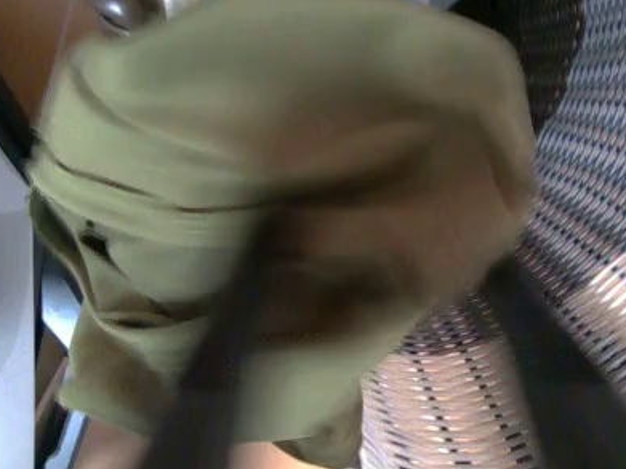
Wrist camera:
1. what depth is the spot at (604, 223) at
Close to 37.7 centimeters.
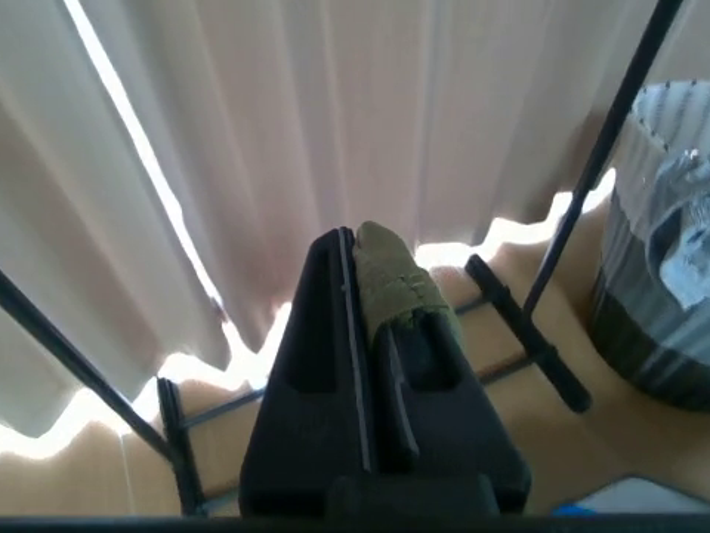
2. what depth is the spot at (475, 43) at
Close to 73.4 centimeters.
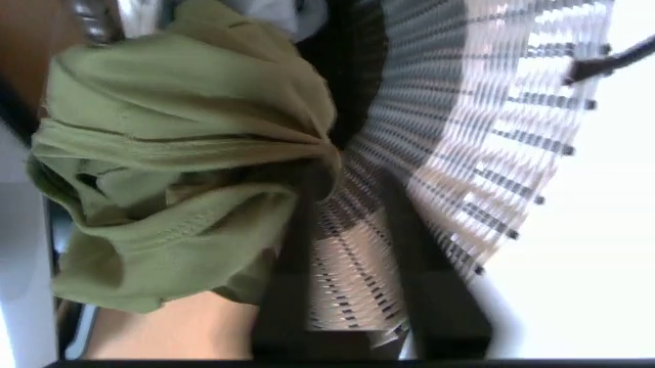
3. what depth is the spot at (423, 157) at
Close to 41.2 centimeters.
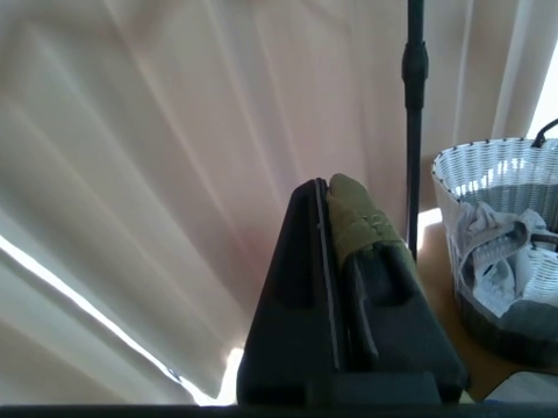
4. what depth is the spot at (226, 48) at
Close to 52.1 centimeters.
